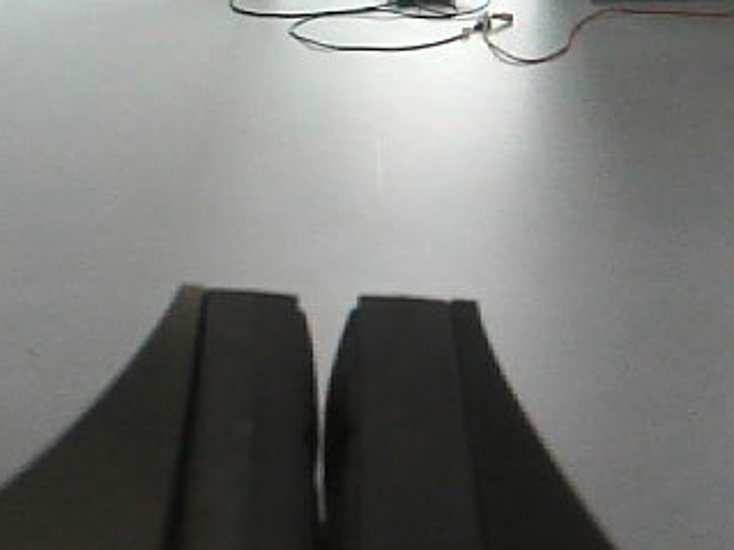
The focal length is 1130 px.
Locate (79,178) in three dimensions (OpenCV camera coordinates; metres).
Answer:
(-0.541, -0.180, 2.104)

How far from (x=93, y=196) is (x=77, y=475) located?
2.014 meters

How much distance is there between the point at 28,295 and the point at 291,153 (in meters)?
0.622

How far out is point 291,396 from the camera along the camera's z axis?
105 millimetres

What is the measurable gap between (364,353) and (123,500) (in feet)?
0.098

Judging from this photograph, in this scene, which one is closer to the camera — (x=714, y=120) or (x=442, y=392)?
(x=442, y=392)

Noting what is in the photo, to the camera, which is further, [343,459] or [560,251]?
[560,251]

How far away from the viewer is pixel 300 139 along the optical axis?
2.226m

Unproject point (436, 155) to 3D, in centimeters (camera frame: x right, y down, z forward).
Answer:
(13.4, -22.8, 215.8)

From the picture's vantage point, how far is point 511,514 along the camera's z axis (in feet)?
0.303

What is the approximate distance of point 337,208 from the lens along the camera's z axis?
199.7 cm

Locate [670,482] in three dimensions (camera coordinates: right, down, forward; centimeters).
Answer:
(36.1, 24.2, 143.0)

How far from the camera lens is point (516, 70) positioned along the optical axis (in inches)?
98.67

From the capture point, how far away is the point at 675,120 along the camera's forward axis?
7.449ft

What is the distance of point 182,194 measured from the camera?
80.53 inches

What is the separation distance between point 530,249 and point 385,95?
0.676 metres

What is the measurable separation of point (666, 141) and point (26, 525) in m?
2.218

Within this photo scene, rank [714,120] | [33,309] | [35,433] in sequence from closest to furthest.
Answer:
[35,433] → [33,309] → [714,120]

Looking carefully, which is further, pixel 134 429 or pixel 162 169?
pixel 162 169

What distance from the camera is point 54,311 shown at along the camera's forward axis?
1.731 meters

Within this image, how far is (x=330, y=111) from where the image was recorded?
7.686 feet

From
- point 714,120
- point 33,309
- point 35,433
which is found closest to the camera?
point 35,433

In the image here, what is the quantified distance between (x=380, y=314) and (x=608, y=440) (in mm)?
1423
